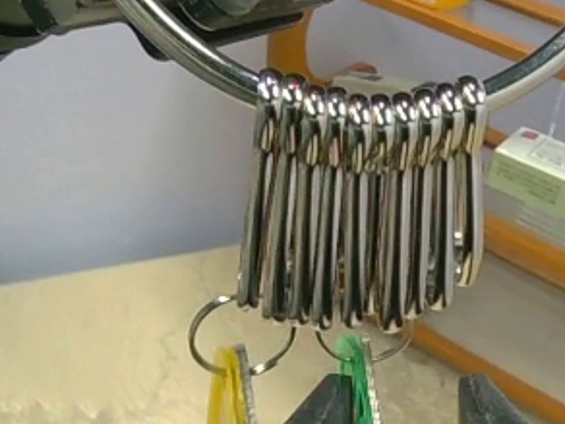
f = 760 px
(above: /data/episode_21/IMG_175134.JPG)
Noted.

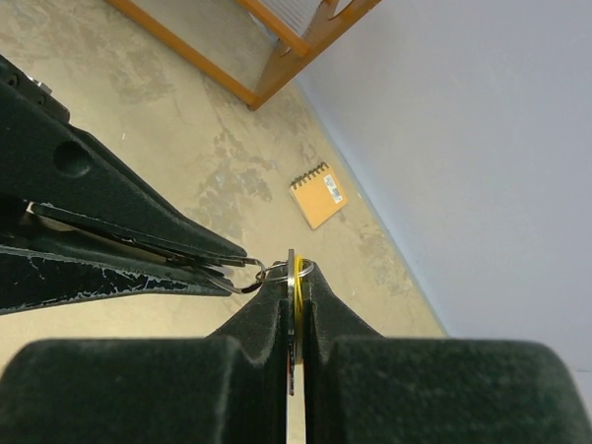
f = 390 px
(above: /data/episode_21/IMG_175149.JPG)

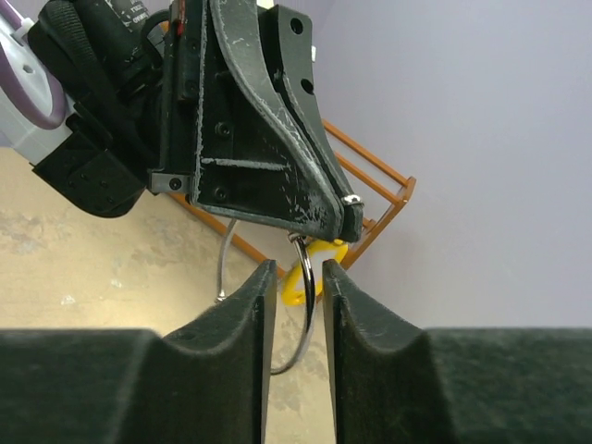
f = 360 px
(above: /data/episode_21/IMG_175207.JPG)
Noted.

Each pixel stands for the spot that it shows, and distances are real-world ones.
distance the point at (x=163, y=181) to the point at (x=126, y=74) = 9 centimetres.
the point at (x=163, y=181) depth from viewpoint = 17 centimetres.
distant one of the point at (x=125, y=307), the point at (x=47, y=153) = The point at (x=125, y=307).
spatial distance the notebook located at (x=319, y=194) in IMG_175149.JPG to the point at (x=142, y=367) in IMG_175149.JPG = 63 centimetres.
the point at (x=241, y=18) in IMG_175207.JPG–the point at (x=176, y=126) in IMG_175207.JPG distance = 6 centimetres.
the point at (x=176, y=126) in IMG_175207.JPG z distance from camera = 17 centimetres.
